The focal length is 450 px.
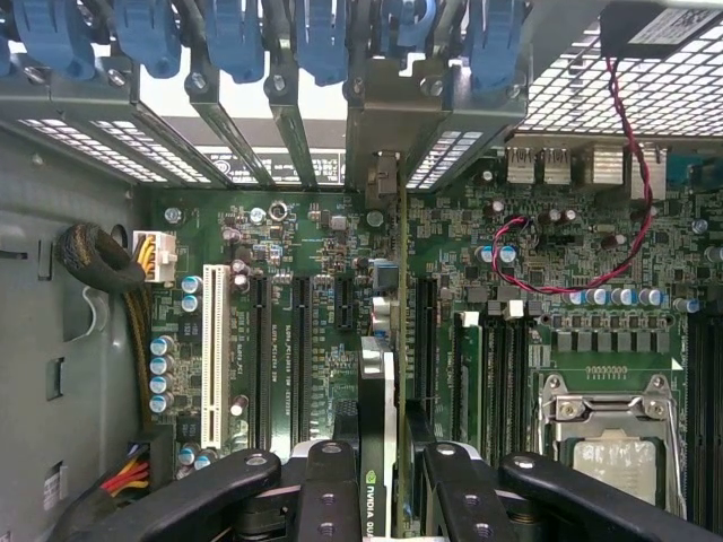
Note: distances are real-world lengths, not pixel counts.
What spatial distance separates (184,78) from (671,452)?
27.2cm

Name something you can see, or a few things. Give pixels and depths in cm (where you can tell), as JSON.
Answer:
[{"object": "gpu", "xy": [379, 390], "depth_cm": 13.8}, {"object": "green motherboard", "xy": [305, 248], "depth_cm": 22.2}, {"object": "blue slot clips", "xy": [322, 38], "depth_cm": 10.0}, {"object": "red cable", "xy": [566, 289]}, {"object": "CPU socket", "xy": [610, 452], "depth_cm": 22.1}]

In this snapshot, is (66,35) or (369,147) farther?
(369,147)

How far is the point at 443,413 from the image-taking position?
223mm

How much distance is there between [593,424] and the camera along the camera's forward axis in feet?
0.730

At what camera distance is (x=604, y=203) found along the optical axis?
22.6cm

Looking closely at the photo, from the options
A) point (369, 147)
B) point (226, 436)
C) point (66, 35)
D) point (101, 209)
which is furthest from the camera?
point (226, 436)

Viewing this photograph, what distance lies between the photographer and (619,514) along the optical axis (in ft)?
0.264

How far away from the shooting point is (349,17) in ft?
0.339

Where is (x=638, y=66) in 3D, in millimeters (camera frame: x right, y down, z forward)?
(82, -62, 130)

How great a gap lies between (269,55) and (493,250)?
143mm

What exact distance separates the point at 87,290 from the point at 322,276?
101mm

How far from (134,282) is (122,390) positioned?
0.062m

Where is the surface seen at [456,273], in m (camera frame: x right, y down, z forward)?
(0.049, -0.001, 0.225)

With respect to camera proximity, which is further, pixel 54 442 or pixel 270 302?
pixel 270 302

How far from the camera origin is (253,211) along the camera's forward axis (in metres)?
0.221

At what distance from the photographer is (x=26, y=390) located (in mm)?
145

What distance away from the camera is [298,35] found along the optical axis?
100mm
